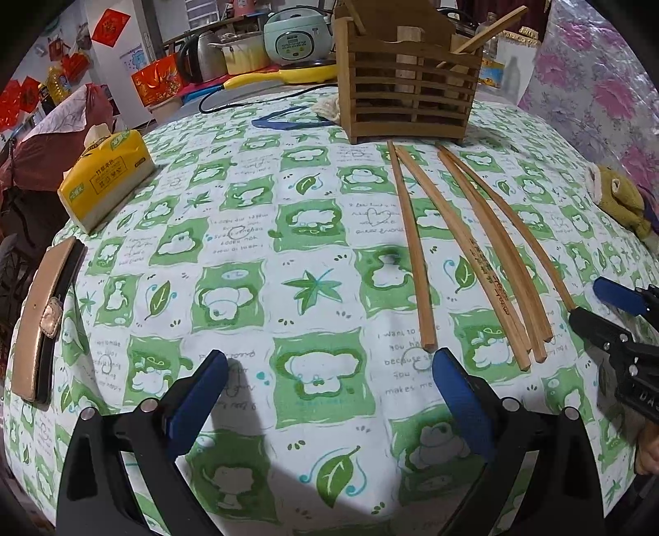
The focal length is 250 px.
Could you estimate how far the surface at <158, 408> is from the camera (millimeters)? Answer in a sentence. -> Along the camera's viewing axis, the surface at <158, 408> is 62 millimeters out.
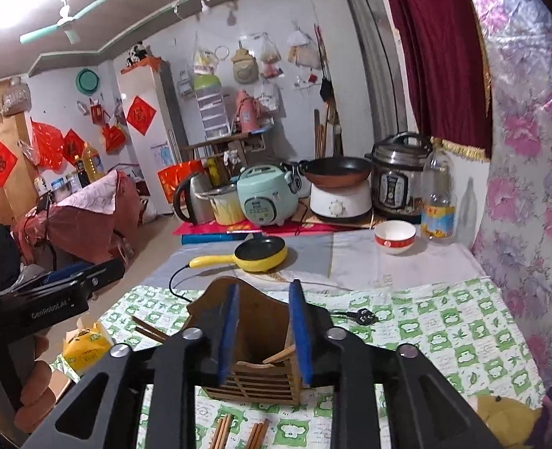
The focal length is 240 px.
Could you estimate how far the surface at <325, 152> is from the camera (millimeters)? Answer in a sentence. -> Along the camera's viewing axis, the surface at <325, 152> is 2210 millimeters out.
